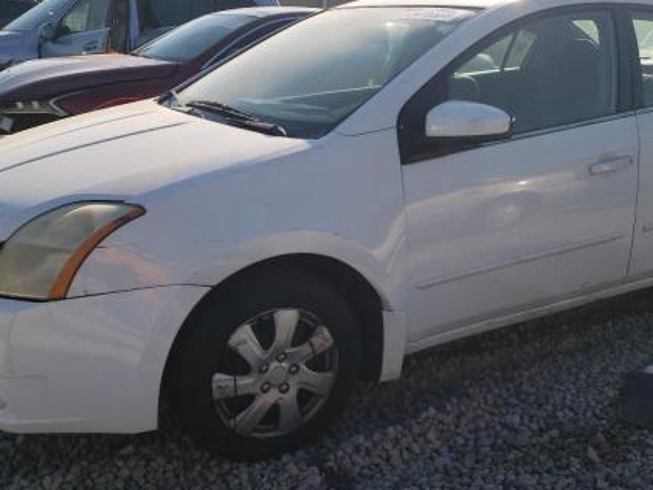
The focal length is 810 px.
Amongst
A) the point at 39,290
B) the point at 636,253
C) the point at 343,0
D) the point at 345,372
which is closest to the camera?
the point at 39,290

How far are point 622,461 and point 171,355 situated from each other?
1.67 meters

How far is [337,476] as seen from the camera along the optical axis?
9.32ft

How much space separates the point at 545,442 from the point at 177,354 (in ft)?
4.69

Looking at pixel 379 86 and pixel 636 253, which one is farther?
pixel 636 253

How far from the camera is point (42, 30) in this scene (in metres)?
9.21

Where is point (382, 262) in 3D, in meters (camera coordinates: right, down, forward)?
(0.20, 0.06, 2.88)

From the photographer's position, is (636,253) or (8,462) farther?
(636,253)

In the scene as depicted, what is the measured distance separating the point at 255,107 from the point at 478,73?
93 centimetres

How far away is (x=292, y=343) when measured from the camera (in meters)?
2.81

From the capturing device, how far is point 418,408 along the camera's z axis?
331 cm

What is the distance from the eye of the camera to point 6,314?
2462 millimetres

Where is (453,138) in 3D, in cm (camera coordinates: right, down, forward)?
(47, -40, 298)

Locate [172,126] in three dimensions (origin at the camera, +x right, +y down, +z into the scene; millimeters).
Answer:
(-607, -471, 3230)

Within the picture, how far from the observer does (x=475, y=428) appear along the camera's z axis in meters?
3.13

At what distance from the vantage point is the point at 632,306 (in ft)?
14.5

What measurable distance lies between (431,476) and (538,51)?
6.03 feet

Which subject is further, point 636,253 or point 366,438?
point 636,253

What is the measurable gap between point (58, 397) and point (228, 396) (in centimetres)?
54

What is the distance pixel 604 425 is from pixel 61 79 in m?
4.82

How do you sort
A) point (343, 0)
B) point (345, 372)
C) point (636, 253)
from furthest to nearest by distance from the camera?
1. point (343, 0)
2. point (636, 253)
3. point (345, 372)

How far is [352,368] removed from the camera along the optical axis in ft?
9.71

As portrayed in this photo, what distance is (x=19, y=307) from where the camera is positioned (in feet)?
8.07
